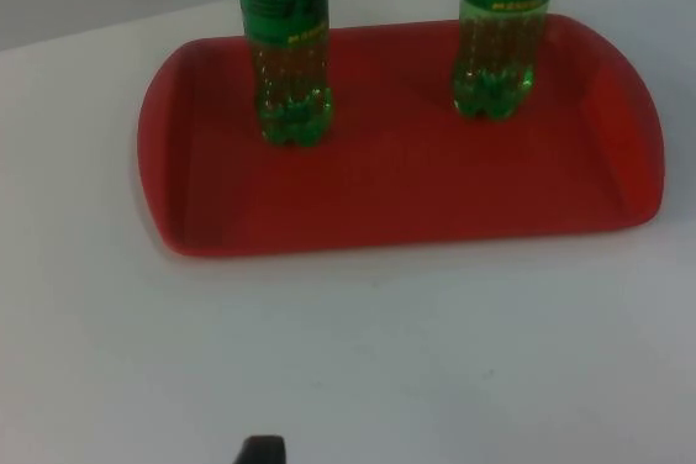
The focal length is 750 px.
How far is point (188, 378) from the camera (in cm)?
46.2
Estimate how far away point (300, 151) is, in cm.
58.5
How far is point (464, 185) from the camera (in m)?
0.553
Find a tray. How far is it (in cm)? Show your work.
Pixel: (404, 172)
Opposite edges: (138, 152), (656, 117)
Apparent size = sqrt((656 - 138)^2 + (152 - 117)^2) = 519 px
Real size ≈ 37.8 cm
Depth = focal length * real size / apparent size = 750 * 37.8 / 519 = 54.6 cm
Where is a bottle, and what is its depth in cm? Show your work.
Pixel: (505, 0)
Opposite edges: (461, 37), (538, 45)
Apparent size = sqrt((538 - 461)^2 + (45 - 37)^2) = 77 px
Real size ≈ 5.7 cm
Depth = focal length * real size / apparent size = 750 * 5.7 / 77 = 55.5 cm
